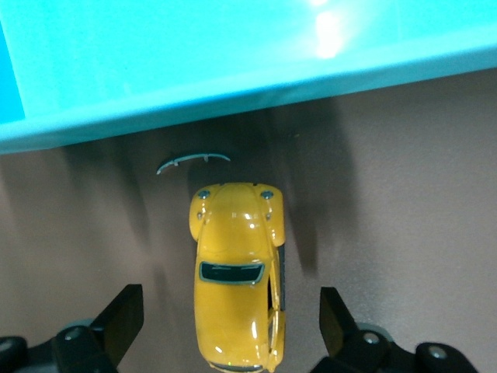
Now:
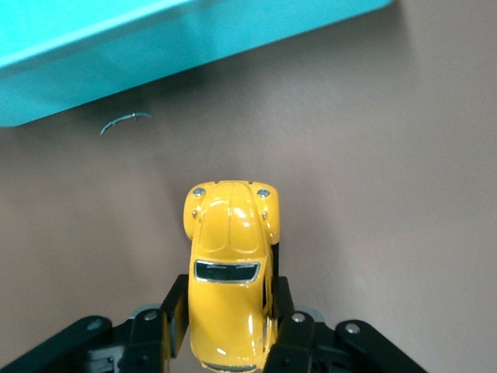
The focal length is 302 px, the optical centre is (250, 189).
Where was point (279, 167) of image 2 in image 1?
[398, 249]
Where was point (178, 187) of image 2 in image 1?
hidden
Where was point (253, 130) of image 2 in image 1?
[370, 196]
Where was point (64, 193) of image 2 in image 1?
[102, 240]
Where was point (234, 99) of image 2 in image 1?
[349, 149]
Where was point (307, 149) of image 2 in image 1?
[442, 231]
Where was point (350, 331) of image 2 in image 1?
on the gripper
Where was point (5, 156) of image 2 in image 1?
[32, 183]
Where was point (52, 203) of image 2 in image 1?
[85, 249]
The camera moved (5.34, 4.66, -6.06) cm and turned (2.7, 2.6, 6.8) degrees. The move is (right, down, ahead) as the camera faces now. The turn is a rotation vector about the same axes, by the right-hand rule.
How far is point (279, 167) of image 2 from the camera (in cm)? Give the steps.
Match in image 1: (398, 249)
Lens distortion: small
With the camera's turn undone = (398, 249) rotated by (-2.7, -2.6, -6.8) degrees = (389, 245)
Shift in x = 389 - 279 = 110 px
Pixels from centre = 389 - 250 = 139 px
Depth = (focal length * move right - pixels from centre * move ahead) / shift = (302 * 5.34 - 139 * (-6.06)) / 110 = (1612.68 - (-842.34)) / 110 = 2455.02 / 110 = 22.3 cm
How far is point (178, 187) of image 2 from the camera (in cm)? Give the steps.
Match in image 1: hidden, so can't triangulate
Depth by eye: about 22.9 cm
